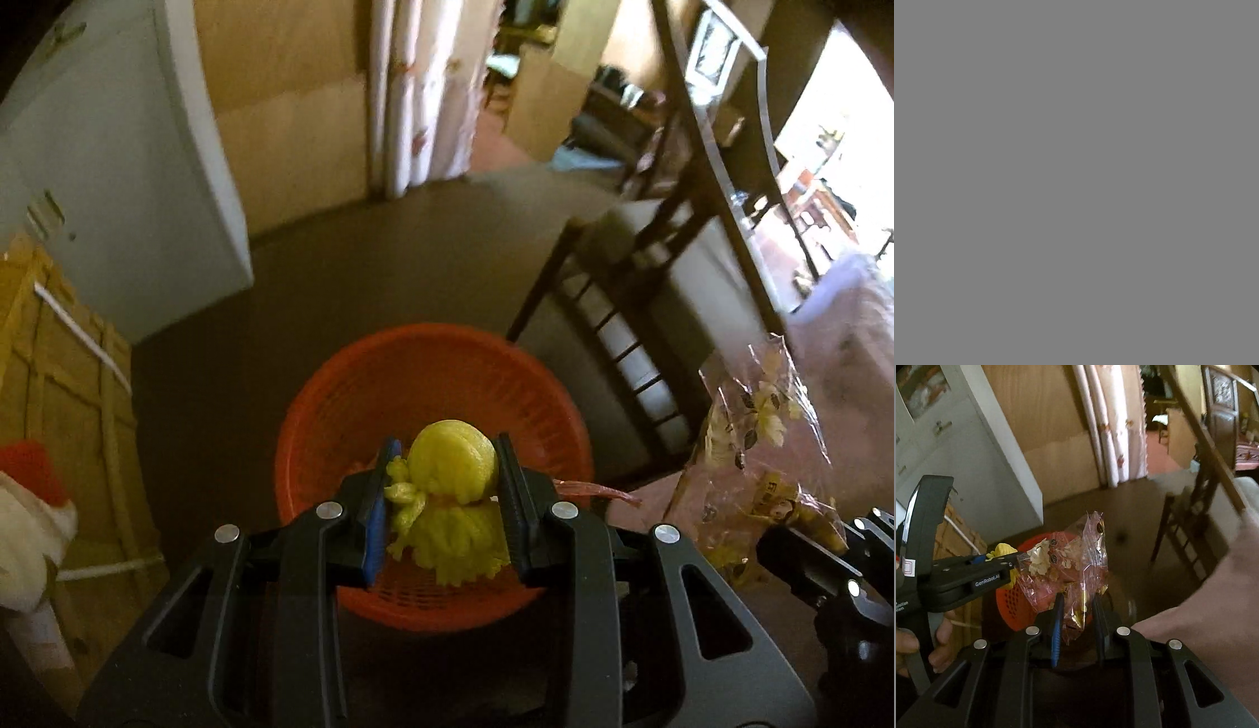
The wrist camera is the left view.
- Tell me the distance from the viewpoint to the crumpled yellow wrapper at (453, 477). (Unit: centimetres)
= 9.3
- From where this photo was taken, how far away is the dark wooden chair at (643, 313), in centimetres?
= 48.6
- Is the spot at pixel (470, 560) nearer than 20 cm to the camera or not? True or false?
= true
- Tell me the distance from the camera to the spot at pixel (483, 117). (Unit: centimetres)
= 188.6
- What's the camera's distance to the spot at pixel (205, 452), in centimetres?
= 65.1
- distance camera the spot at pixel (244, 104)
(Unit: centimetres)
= 68.9
